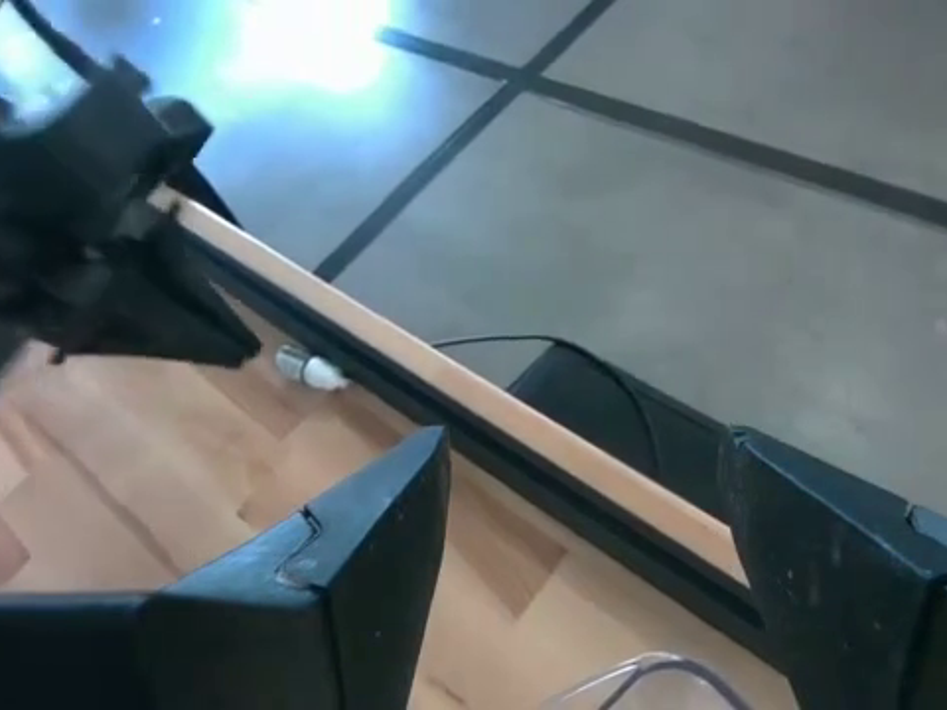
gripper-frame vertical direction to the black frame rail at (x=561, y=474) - down
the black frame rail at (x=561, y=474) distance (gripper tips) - 21.1 cm
